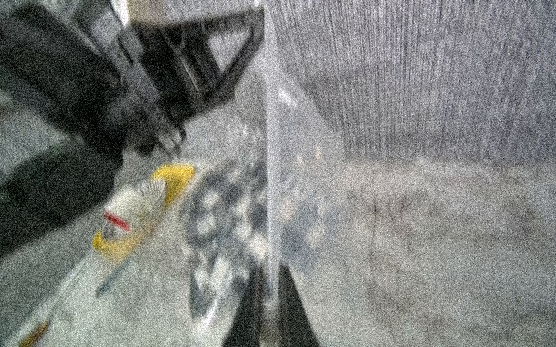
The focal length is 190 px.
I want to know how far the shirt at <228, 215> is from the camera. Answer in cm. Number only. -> 36.9
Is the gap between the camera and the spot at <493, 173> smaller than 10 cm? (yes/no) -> No
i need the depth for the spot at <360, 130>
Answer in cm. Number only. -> 42.1
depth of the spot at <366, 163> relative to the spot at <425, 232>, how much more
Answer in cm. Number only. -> 12.1
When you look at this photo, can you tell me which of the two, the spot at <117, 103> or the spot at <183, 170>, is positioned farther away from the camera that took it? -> spot at <183, 170>
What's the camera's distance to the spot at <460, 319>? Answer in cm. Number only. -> 20.7
